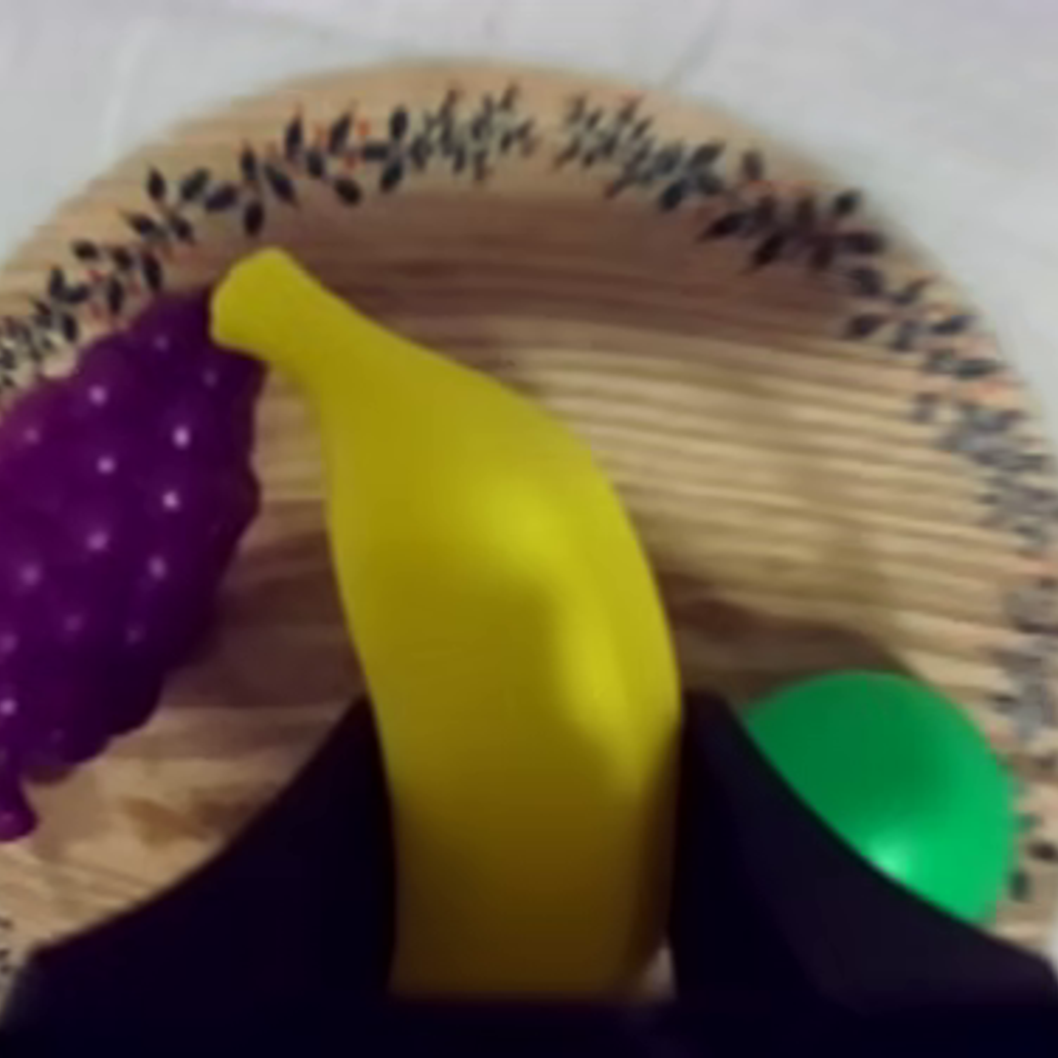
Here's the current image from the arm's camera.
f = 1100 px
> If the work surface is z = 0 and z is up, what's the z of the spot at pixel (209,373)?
About 2.8cm
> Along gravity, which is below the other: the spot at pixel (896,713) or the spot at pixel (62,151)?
The spot at pixel (62,151)
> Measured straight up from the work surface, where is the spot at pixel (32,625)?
About 4.8cm
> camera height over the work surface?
About 24.4cm
